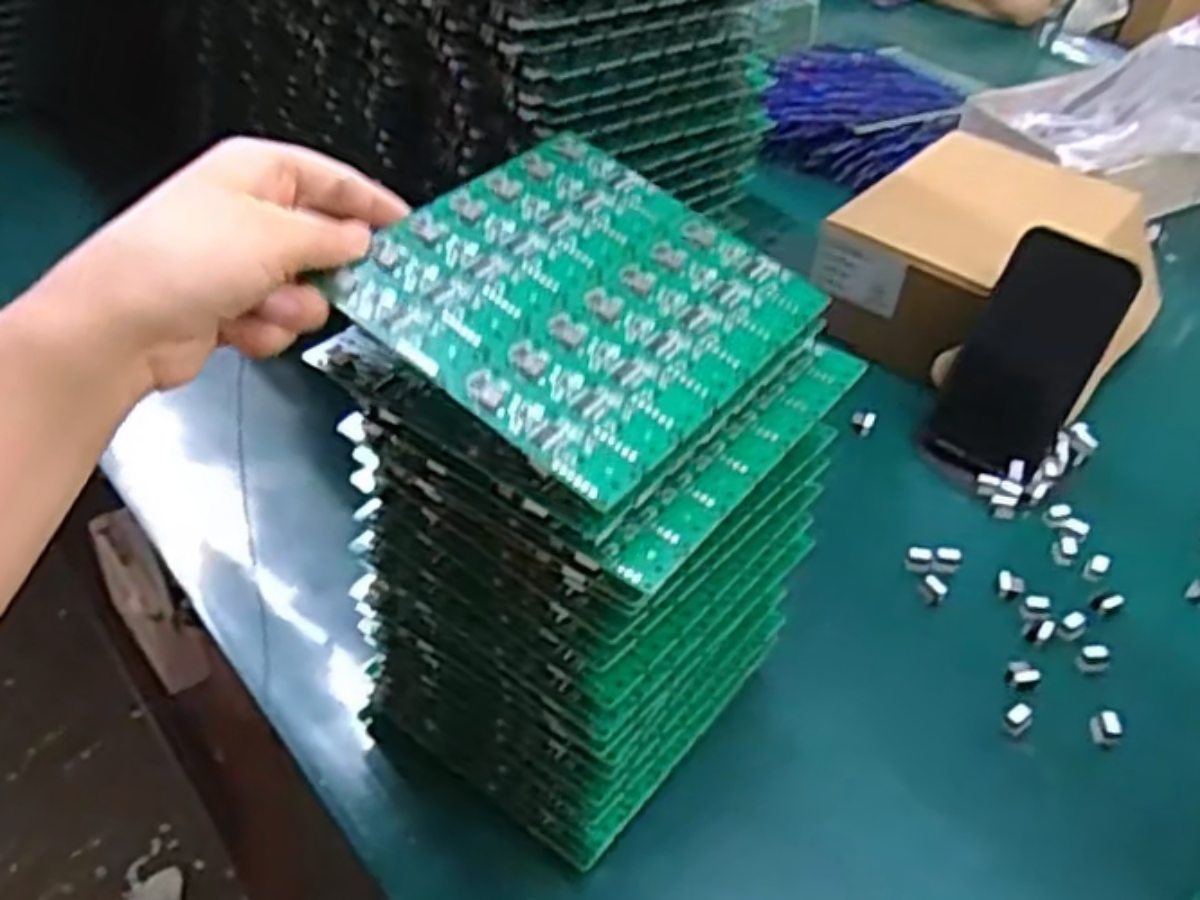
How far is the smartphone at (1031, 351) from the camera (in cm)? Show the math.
Opposite edges: (1088, 245), (970, 473)
Physical size across the line of sight ≈ 15.8 cm
Size in pixels = √((1088 - 970)² + (473 - 245)²) = 257 px
Focal length ≈ 1090 px
Depth = focal length · physical size / size in pixels = 1090 · 15.8 / 257 = 67.0 cm
